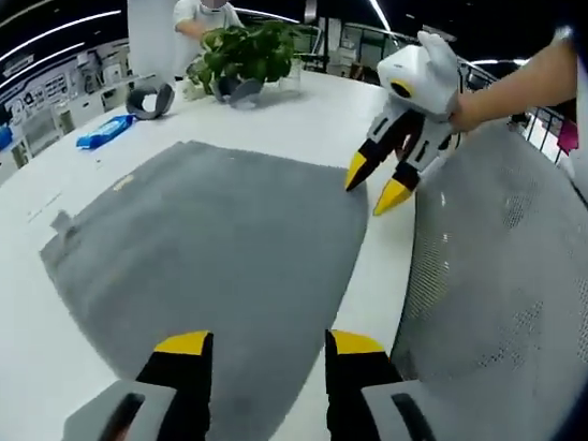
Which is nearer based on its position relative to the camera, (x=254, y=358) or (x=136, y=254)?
(x=254, y=358)

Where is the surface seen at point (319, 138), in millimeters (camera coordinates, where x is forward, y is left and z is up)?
(449, -54, 169)

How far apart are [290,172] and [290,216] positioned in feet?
0.325

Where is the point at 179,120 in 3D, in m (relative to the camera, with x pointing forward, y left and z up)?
(0.508, 0.298, 0.270)

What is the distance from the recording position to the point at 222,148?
0.381m

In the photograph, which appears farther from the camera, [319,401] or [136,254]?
[136,254]

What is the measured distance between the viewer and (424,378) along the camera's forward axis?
117 mm

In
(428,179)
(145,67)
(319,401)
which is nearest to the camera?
(319,401)

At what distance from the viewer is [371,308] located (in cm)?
18.8

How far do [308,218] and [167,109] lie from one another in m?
0.577

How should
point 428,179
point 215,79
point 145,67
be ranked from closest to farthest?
point 428,179 < point 215,79 < point 145,67

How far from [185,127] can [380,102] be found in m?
0.851

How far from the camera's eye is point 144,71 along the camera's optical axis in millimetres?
2263

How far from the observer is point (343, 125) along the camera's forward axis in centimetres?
54.2

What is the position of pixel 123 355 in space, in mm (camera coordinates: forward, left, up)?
(121, 137, -110)

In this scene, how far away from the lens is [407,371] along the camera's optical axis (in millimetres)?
136

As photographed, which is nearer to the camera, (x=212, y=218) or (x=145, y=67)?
(x=212, y=218)

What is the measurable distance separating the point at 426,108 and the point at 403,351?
0.734 feet

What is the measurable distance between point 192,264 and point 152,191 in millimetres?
154

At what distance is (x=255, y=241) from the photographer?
0.229 m

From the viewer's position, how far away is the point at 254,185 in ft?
0.987

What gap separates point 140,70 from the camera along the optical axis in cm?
228.4

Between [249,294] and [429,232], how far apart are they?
0.226m
